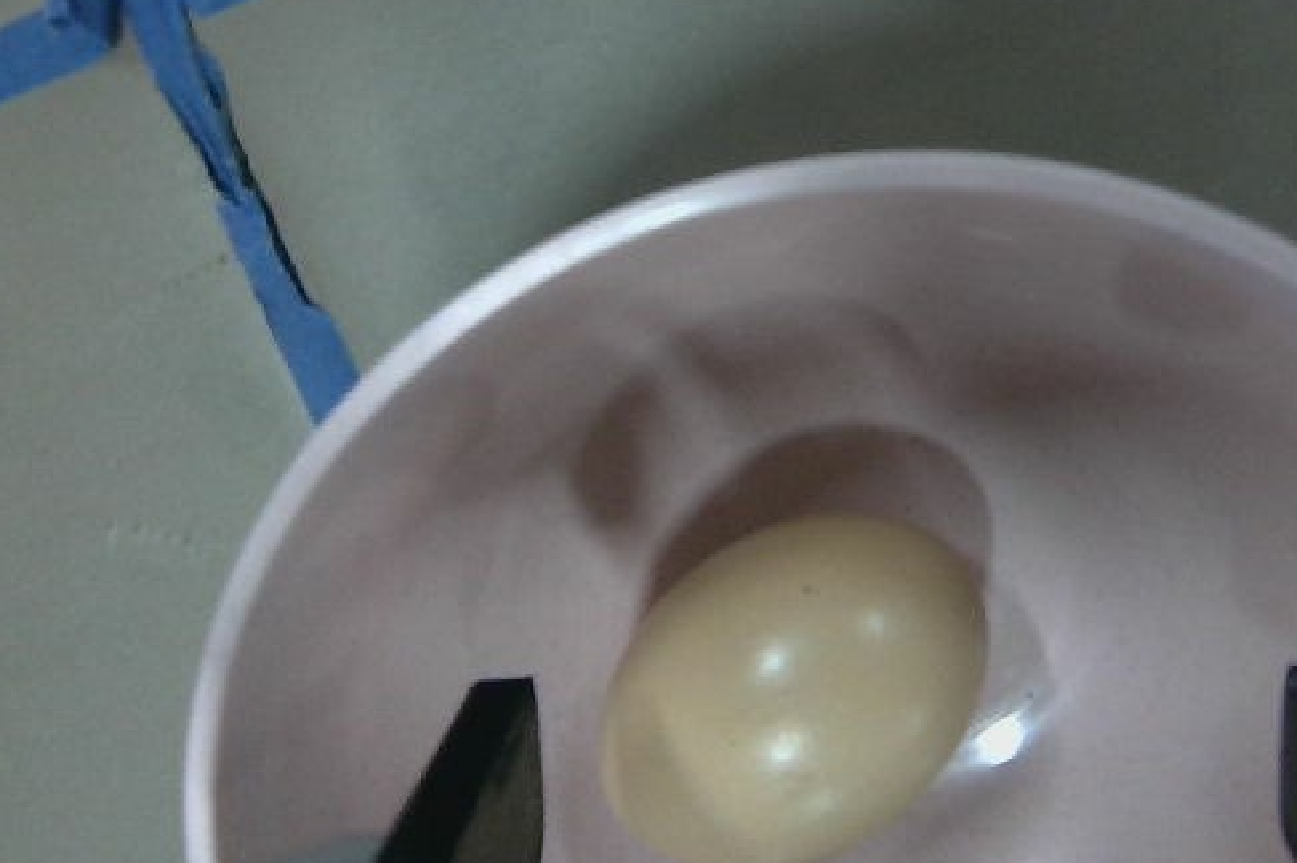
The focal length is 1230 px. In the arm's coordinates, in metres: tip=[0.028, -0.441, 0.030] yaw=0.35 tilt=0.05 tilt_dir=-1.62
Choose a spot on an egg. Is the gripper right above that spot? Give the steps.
Egg: at (794, 688)
Spot straight below the gripper: (902, 708)
Offset right in the image ≈ -0.014 m
Offset up in the image ≈ 0.003 m
Image right, in the arm's axes = (cos(yaw), sin(yaw)) = (cos(0.35), sin(0.35)) = (0.939, 0.343)
Image up, in the arm's axes = (-sin(yaw), cos(yaw)) = (-0.343, 0.939)
Move = offset right * image right + offset up * image up = -0.014 * (0.939, 0.343) + 0.003 * (-0.343, 0.939) = (-0.014, -0.002) m
Goal = tip + move = (0.028, -0.441) + (-0.014, -0.002) = (0.014, -0.443) m
Distance to move = sqrt((-0.014)^2 + (-0.002)^2) = 0.014 m
Lined up (within 0.02 m)? 0.014 < 0.02, so yes
